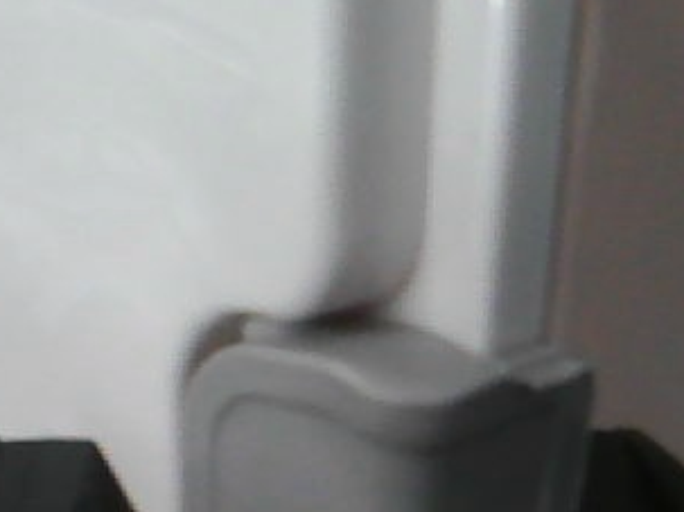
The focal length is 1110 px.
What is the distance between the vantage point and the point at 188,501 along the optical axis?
0.103 m

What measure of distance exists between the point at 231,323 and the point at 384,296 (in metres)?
0.015

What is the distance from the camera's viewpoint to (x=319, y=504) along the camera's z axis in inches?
3.54

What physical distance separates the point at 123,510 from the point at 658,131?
62 mm

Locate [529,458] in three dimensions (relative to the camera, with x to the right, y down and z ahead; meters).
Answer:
(0.014, 0.016, 0.088)

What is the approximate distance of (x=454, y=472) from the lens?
84 millimetres

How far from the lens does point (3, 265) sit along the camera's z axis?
0.389ft

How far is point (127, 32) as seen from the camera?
0.330 ft

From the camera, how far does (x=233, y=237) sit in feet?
0.320

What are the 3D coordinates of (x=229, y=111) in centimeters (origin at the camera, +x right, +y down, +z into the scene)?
(-1.0, -1.2, 9.4)

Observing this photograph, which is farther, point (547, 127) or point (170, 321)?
point (170, 321)

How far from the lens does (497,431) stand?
85mm

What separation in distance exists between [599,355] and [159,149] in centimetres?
4.5

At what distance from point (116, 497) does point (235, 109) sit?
4.0cm

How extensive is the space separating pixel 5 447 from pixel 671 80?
0.066 meters

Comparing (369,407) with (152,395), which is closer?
(369,407)

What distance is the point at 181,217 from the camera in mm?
103

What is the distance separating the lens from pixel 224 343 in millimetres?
101

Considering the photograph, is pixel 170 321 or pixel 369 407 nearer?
pixel 369 407

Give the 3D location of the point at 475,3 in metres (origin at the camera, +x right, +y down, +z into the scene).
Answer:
(0.010, -0.019, 0.085)
